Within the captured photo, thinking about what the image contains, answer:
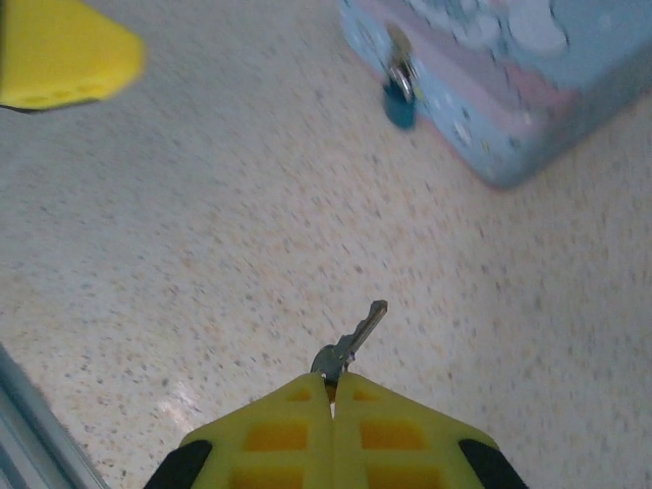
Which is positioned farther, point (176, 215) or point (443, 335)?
point (176, 215)

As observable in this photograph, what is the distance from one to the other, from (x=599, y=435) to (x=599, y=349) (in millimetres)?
40

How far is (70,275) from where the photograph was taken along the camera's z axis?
289 mm

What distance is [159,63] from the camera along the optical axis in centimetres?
34.3

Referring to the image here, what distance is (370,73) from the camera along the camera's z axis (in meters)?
0.284

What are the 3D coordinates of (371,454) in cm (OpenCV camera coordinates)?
(0.7, 3.1, 6.0)

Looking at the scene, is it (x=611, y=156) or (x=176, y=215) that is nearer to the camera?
(x=611, y=156)

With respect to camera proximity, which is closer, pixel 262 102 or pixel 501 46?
pixel 501 46

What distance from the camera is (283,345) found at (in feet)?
0.768

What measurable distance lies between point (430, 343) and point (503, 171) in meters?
0.101

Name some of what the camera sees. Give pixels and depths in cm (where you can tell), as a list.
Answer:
- speckled beige counter (205, 256): 26.7 cm
- slim silvery metal key (357, 330)
- silvery shackle (401, 75): 22.6 cm
- pale blue cartoon-lidded tin box (509, 102): 16.9 cm

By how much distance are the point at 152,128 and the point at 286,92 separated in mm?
114

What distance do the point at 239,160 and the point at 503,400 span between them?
224 millimetres

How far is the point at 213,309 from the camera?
0.829 ft

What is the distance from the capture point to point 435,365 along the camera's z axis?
0.693ft

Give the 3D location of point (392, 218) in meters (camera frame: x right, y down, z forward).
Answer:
(0.040, -0.018, 0.244)

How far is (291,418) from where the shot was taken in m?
0.072

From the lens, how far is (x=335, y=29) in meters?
0.307
